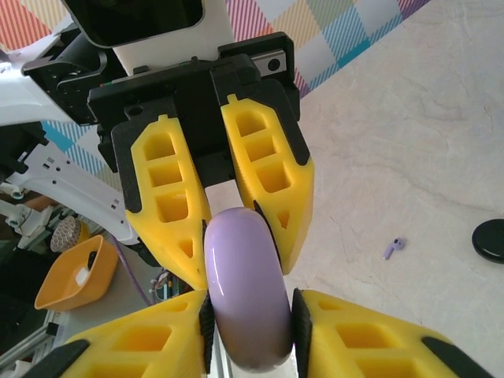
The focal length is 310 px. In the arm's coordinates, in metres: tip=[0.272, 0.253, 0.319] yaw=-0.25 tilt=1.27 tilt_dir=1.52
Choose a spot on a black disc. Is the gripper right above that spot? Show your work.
Black disc: at (492, 240)
Where the gripper would land: (253, 306)
Error right in the picture: about 0.115 m
Error up in the picture: about 0.144 m
Picture right, in the arm's axes = (cos(yaw), sin(yaw)) = (cos(-0.25), sin(-0.25)) = (0.969, -0.247)
Picture up, in the arm's axes = (-sin(yaw), cos(yaw)) = (0.247, 0.969)
Move = error right * picture right + error up * picture up = 0.115 * (0.969, -0.247) + 0.144 * (0.247, 0.969) = (0.147, 0.111) m
Goal = tip + move = (0.272, 0.253) + (0.147, 0.111) = (0.419, 0.364) m
Length of the move = sqrt(0.147^2 + 0.111^2) = 0.184 m
Lined up (within 0.02 m)? 0.184 >= 0.02, so no
